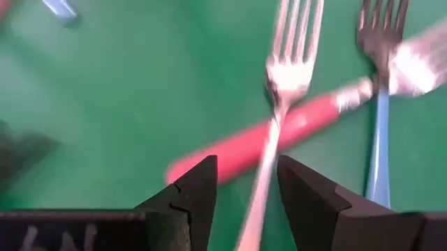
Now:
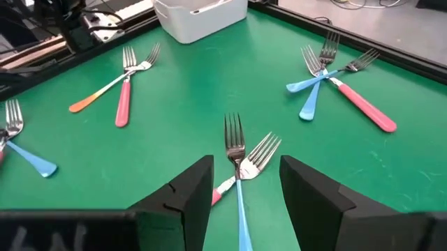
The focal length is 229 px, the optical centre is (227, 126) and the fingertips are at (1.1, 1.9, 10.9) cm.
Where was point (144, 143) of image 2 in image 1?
out of view
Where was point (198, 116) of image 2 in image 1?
out of view
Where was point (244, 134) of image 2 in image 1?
[406, 13]
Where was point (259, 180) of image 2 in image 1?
[436, 97]
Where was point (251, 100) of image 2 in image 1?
out of view
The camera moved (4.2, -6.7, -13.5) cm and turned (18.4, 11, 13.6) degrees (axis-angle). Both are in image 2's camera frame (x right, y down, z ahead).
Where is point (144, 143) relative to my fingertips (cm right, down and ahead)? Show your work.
Same point in image 1: out of view, so can't triangulate
Depth by eye ≈ 33.3 cm
Right of the camera = (x − centre x) × depth ÷ focal length = (144 − 227) × 33.3 ÷ 229 = -12.1 cm
Down from the camera = (y − centre y) × depth ÷ focal length = (143 − 126) × 33.3 ÷ 229 = 2.5 cm
From the fingertips = (right, down, depth) − fingertips = (-12.1, 2.5, 33.3) − (1.1, 1.9, 10.9) = (-13.2, 0.6, 22.4) cm
Between the fingers? no
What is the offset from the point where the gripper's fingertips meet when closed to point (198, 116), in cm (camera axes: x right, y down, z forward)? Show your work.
Same point in image 1: out of view, so can't triangulate
Depth by eye ≈ 35.4 cm
Right of the camera = (x − centre x) × depth ÷ focal length = (198 − 227) × 35.4 ÷ 229 = -4.5 cm
Down from the camera = (y − centre y) × depth ÷ focal length = (116 − 126) × 35.4 ÷ 229 = -1.5 cm
From the fingertips = (right, down, depth) − fingertips = (-4.5, -1.5, 35.4) − (1.1, 1.9, 10.9) = (-5.6, -3.4, 24.5) cm
Between the fingers? no
